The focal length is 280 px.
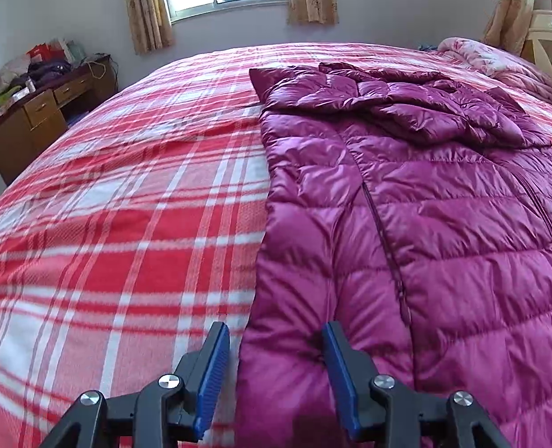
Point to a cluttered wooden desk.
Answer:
(38,115)

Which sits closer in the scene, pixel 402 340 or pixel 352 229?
pixel 402 340

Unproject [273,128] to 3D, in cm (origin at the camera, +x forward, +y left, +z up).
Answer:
(22.0, 0.2, 8.0)

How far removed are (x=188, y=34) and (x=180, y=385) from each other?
2489 millimetres

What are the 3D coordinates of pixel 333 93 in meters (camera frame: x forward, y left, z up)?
(0.260, -0.059, 0.138)

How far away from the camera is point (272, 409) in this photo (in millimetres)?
84

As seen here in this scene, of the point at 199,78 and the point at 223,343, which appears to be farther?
the point at 199,78

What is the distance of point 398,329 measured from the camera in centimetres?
10.4

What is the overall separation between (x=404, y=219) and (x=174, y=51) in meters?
2.474

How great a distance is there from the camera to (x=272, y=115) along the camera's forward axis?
0.240m

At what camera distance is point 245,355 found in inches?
3.96

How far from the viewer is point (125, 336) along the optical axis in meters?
0.118

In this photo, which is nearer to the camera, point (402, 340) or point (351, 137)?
point (402, 340)

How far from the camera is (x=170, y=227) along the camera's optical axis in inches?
6.90

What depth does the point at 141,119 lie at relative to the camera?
0.382 meters

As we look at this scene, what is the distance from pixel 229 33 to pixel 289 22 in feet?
1.595

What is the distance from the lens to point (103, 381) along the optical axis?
0.323ft

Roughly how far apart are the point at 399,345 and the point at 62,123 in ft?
6.818
